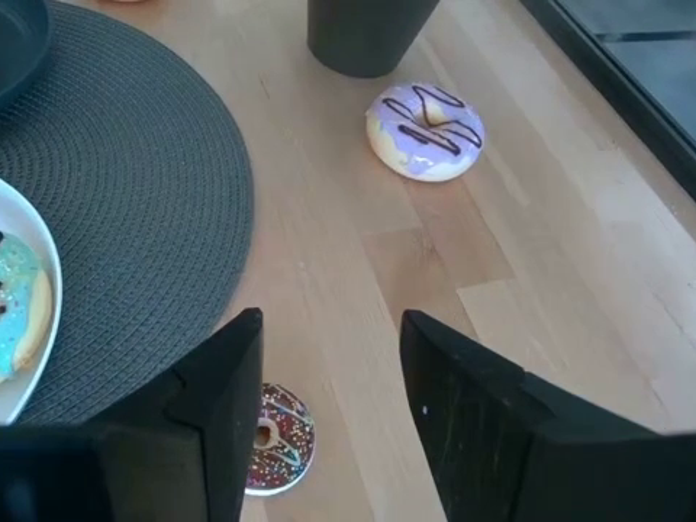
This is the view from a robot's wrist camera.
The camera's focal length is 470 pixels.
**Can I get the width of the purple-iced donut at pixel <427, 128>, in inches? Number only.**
3.2

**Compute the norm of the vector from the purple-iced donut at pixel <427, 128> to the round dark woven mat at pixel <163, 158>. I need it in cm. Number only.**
17.8

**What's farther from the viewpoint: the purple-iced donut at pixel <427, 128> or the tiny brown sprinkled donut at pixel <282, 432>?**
purple-iced donut

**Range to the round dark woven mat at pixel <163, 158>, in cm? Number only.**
30.4

